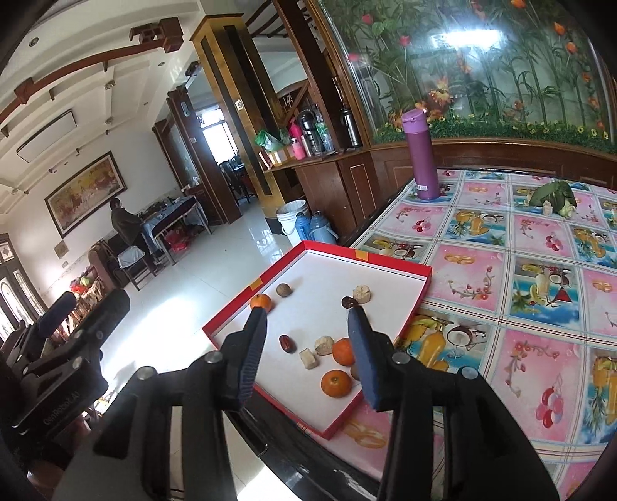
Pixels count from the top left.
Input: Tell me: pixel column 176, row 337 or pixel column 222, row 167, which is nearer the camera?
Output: pixel column 176, row 337
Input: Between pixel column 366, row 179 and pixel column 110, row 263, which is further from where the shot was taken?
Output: pixel column 110, row 263
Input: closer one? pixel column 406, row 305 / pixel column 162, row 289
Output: pixel column 406, row 305
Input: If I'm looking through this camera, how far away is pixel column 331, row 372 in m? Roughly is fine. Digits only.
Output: 0.2
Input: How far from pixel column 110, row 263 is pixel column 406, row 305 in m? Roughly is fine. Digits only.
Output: 4.6
